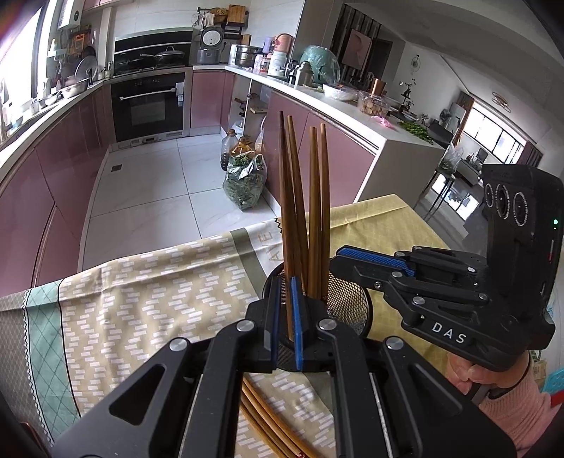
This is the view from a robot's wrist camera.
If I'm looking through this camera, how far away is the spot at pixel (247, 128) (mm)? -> The image puts the spot at pixel (247, 128) at a depth of 1614 millimetres.
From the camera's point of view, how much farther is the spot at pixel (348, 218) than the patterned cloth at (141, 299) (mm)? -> Subtracting the depth of the patterned cloth at (141, 299) from that of the spot at pixel (348, 218) gives 180 millimetres.
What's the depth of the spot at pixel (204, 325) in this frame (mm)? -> The spot at pixel (204, 325) is at a depth of 210 millimetres.
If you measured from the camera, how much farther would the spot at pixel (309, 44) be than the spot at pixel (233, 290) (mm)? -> The extra depth of the spot at pixel (309, 44) over the spot at pixel (233, 290) is 1027 millimetres.
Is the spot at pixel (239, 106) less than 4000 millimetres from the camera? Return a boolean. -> True
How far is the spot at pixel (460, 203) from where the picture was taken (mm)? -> The camera is separated from the spot at pixel (460, 203) by 3193 millimetres.
